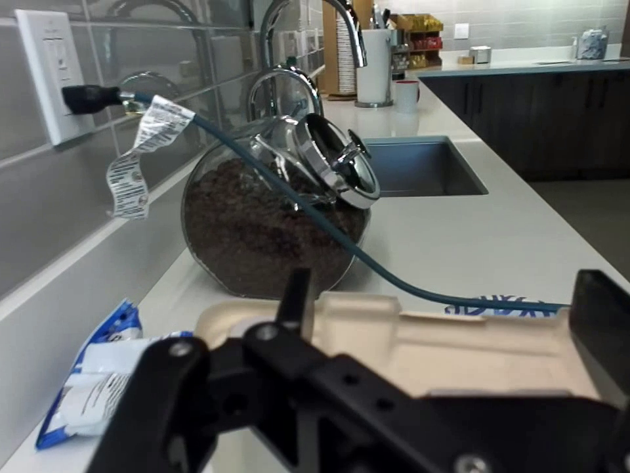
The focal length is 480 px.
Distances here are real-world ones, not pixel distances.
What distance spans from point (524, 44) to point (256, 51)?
3.085 meters

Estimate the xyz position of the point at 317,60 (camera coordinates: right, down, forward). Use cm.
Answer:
(1.7, -83.9, 230.8)

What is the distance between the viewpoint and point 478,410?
0.090m

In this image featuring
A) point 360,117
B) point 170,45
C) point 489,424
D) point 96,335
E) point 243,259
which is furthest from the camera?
point 360,117

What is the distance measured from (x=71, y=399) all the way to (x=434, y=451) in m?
0.386

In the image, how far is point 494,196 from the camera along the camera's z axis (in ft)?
2.842

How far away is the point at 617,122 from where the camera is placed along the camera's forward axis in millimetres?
3332

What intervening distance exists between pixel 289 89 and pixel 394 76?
1.107m

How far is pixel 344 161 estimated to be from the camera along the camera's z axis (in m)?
0.522

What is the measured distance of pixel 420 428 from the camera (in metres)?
0.076

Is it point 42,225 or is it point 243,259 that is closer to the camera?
point 42,225

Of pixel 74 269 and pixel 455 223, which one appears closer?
pixel 74 269

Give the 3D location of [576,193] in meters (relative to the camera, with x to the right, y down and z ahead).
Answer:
(1.934, -0.319, 3.435)

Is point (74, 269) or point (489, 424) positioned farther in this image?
point (74, 269)

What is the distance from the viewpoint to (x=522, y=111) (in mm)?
3327

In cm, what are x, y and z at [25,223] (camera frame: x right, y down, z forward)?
(-24.0, -1.1, 42.0)

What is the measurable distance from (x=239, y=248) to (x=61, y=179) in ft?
0.595

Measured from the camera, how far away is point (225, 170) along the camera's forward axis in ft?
1.729

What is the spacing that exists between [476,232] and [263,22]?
749 millimetres

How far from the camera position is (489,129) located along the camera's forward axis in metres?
3.398

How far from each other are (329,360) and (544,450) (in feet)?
0.139

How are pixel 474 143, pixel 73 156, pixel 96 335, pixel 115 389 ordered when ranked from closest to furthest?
1. pixel 115 389
2. pixel 96 335
3. pixel 73 156
4. pixel 474 143

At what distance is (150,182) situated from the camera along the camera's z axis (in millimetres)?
651
